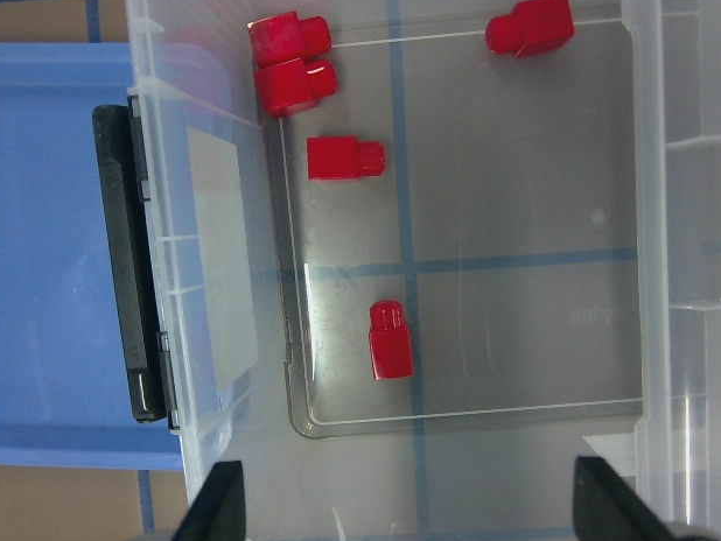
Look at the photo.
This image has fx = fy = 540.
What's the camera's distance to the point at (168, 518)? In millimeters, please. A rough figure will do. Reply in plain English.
From the lens, the point at (168, 518) is about 463 mm away.

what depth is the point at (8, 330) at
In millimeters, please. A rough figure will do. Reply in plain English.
From the look of it, the point at (8, 330) is 452 mm from the camera.

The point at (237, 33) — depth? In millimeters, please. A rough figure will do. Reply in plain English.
The range from the camera to the point at (237, 33) is 393 mm.

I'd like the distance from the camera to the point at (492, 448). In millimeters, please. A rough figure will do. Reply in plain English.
The camera sees the point at (492, 448) at a depth of 448 mm.

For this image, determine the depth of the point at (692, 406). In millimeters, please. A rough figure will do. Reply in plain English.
The distance between the lens and the point at (692, 406) is 438 mm.

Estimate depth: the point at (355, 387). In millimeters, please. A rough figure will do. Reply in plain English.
Relative to the camera, the point at (355, 387) sits at a depth of 446 mm.

